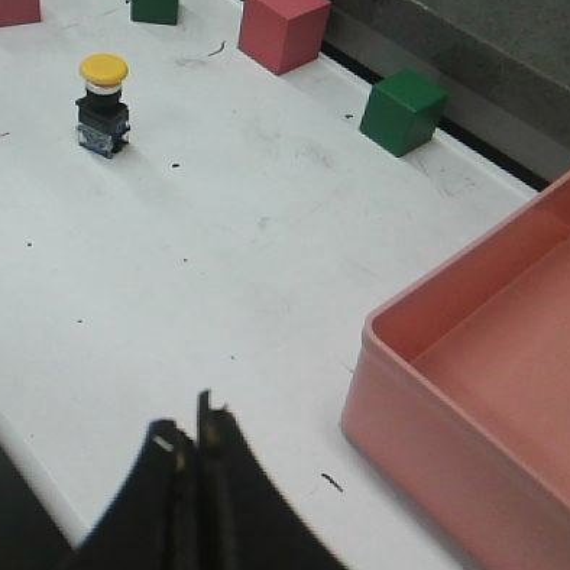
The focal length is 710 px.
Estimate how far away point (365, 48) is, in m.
0.690
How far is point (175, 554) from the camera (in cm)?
7.6
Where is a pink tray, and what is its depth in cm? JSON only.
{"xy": [498, 401], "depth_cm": 46.4}
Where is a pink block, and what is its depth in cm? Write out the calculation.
Location: (282, 26)
Opposite edges: (243, 16), (322, 33)
Size in the image = √((322 − 243)² + (33 − 16)²) = 81 px
Real size ≈ 7.9 cm
Distance = focal length × real size ÷ size in the image = 710 × 7.9 ÷ 81 = 69.2 cm
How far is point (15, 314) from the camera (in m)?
0.483
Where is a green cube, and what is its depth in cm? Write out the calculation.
Location: (405, 104)
Opposite edges: (384, 146), (420, 75)
Size in the image = √((420 − 384)² + (146 − 75)²) = 80 px
Real size ≈ 6.7 cm
Distance = focal length × real size ÷ size in the image = 710 × 6.7 ÷ 80 = 59.5 cm
